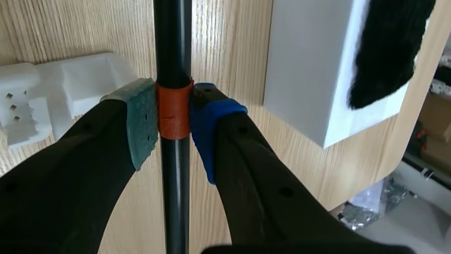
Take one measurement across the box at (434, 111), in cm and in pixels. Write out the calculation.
True span: about 26.9 cm
Edges: (434, 95), (434, 137)
Apparent span = 137 - 95 = 42 px
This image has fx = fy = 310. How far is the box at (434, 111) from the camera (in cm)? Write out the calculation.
Distance = focal length * true span / apparent span = 310 * 26.9 / 42 = 198.5 cm
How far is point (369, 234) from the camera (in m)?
1.947
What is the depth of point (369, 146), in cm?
49.0
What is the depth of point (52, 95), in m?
0.174
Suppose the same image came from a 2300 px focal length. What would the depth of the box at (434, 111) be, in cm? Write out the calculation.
Distance = focal length * true span / apparent span = 2300 * 26.9 / 42 = 1473.1 cm
